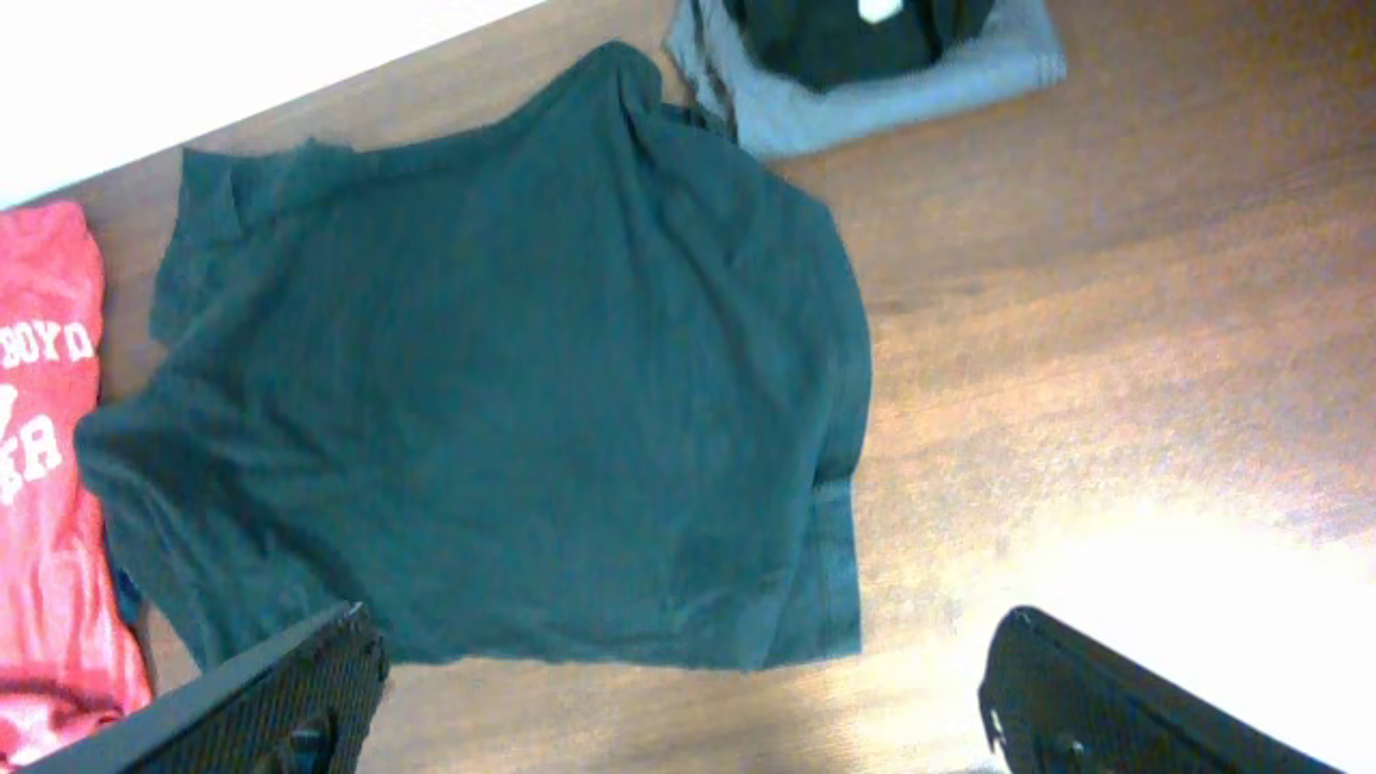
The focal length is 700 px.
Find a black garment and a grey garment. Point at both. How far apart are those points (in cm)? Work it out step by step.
Black garment: pixel (495, 420), depth ≈ 55.0 cm
Grey garment: pixel (790, 121), depth ≈ 54.0 cm
Gap across the image ≈ 32.7 cm
Depth gap = 55.0 − 54.0 = 1.0 cm
Straight-line distance = √(gap across the image² + depth gap²) = √(32.7² + 1.0²) = 32.7 cm
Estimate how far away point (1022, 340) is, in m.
0.485
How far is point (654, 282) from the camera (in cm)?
55.3
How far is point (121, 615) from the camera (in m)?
0.570
